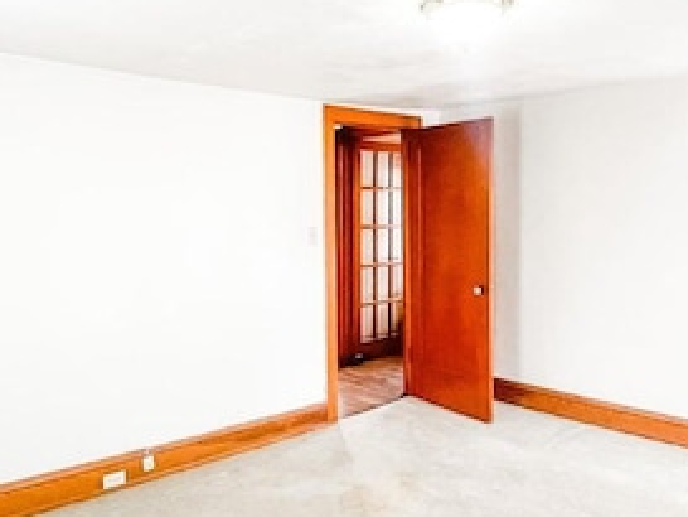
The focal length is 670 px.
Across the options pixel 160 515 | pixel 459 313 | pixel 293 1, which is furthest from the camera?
pixel 459 313

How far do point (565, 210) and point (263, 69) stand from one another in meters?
2.27

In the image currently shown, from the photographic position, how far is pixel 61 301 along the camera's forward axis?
340 cm

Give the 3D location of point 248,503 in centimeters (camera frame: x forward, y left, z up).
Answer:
(337, 47, -121)

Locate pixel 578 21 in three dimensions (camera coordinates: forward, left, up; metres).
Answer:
(2.67, -0.95, 0.96)

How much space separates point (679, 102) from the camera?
153 inches

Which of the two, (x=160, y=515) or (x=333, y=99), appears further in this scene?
(x=333, y=99)

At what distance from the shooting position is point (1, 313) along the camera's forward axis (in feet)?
10.5

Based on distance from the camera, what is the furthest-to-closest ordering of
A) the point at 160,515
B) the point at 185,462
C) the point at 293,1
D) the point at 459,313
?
the point at 459,313
the point at 185,462
the point at 160,515
the point at 293,1

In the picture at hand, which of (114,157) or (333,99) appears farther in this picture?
(333,99)

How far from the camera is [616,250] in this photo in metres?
4.25

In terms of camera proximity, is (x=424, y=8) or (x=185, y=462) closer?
(x=424, y=8)

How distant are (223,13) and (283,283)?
7.08 ft

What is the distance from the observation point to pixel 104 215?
3521mm

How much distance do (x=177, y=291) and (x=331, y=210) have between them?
125 cm

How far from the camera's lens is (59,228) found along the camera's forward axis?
3367 mm

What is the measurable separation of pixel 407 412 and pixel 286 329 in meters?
1.11

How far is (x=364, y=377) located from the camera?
5892mm

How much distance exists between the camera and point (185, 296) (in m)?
3.88

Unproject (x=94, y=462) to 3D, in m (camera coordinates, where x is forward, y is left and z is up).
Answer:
(3.51, 1.28, -1.05)

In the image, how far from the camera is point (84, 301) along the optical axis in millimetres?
3477

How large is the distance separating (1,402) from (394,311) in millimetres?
4233

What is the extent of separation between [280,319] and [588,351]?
2.05m
